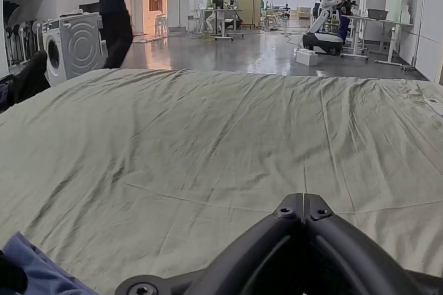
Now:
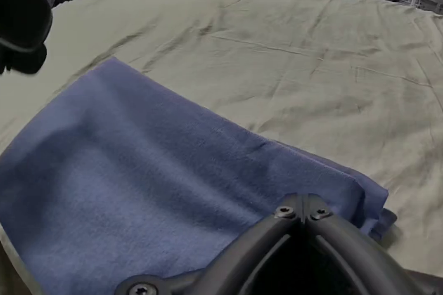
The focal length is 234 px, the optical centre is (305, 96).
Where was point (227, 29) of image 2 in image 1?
[135, 170]
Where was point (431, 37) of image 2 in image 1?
[337, 128]
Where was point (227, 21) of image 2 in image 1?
[137, 157]
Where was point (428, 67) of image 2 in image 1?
[314, 184]
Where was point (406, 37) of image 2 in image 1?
[305, 140]
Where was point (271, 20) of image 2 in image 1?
[174, 149]
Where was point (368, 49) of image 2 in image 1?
[254, 177]
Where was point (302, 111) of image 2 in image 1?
[178, 267]
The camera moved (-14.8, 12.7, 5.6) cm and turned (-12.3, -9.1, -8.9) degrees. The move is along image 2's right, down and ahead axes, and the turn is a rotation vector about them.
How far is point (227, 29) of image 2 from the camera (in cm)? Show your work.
Same point in image 1: (135, 170)
Lens distortion: too large to triangulate
Depth ≈ 38.3 cm
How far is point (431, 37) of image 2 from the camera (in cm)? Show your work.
Same point in image 1: (337, 128)
Lens distortion: too large to triangulate
Depth ≈ 53.1 cm
